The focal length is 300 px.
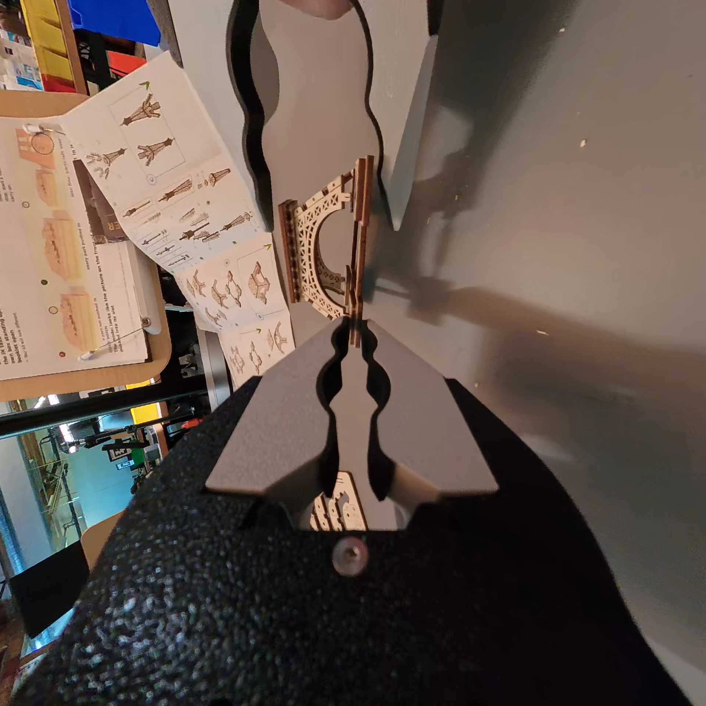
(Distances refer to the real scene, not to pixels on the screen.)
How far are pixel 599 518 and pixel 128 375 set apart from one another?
47.2 centimetres

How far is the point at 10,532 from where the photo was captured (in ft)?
15.561

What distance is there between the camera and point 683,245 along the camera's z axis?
0.096 metres

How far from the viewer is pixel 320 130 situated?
0.716 feet

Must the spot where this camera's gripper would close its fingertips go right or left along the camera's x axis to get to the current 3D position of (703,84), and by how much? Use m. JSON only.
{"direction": "right", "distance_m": 0.104}

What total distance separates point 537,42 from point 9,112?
517mm

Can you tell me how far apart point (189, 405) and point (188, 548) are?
73.14 inches

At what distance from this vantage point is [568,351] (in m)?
0.126

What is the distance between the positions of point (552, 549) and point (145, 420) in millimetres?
1840

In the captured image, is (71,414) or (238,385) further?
(71,414)

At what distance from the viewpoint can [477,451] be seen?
72mm

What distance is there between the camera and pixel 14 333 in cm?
35.0

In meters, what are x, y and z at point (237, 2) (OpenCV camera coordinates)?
(-0.038, -0.114, 0.096)

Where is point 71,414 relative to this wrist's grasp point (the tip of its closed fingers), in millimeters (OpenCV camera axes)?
(-631, 153, 511)

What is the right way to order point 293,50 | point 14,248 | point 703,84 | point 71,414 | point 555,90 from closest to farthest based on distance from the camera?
point 703,84 < point 555,90 < point 293,50 < point 14,248 < point 71,414

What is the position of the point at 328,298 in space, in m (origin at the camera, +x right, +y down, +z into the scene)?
(-0.012, -0.028, 0.151)

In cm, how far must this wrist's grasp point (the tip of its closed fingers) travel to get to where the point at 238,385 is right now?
31.7

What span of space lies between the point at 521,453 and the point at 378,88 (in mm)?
125

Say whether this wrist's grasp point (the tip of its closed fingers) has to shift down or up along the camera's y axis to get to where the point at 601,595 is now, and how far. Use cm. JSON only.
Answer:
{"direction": "down", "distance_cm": 5.4}

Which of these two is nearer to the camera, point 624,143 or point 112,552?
point 112,552

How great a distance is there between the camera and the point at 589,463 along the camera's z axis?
12.7 centimetres

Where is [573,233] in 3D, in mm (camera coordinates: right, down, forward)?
(87, -47, 117)

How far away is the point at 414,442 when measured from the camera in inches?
2.94

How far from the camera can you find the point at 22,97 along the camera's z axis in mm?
328

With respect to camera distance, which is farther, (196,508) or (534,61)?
(534,61)

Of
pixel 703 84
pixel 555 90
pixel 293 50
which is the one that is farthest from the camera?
pixel 293 50
